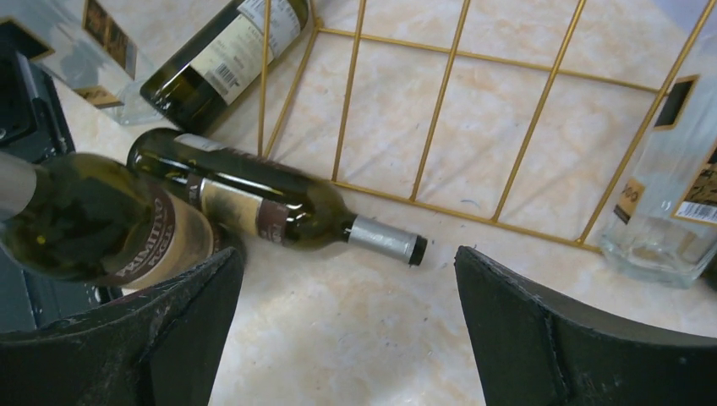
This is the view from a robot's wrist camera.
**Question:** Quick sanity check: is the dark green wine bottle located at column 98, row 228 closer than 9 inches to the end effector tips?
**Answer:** yes

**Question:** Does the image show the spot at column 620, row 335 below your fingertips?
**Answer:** yes

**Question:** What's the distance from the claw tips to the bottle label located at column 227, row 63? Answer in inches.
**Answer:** roughly 12.3 inches

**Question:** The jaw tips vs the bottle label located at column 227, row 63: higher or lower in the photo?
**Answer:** lower

